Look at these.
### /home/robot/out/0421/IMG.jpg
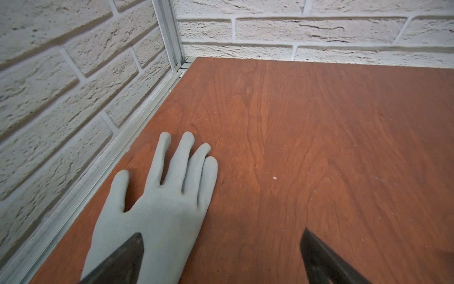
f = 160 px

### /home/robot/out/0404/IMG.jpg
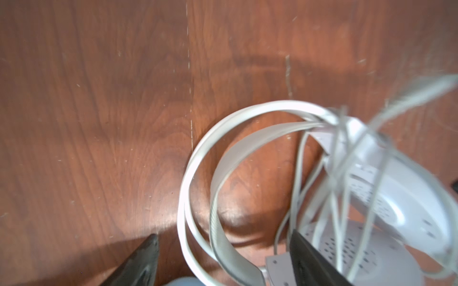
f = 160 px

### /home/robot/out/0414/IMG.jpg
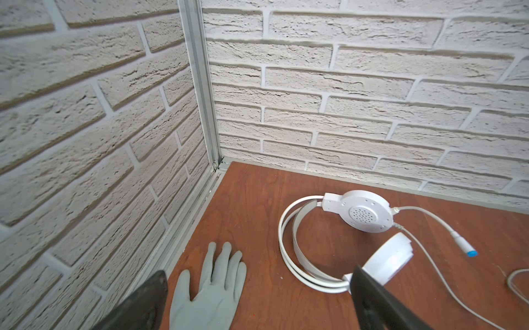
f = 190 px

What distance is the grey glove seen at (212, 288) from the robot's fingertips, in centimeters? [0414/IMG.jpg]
Roughly 26.4 centimeters.
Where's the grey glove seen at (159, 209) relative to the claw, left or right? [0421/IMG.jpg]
Pretty sure it's left.
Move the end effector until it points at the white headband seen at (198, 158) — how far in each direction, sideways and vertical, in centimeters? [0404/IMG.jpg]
Move the gripper 2.2 centimeters left and 1.8 centimeters up.
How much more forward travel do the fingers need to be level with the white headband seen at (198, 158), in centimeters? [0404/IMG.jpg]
Estimated 5.9 centimeters.
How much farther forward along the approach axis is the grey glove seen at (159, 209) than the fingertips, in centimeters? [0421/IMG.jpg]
About 5.0 centimeters, forward only.
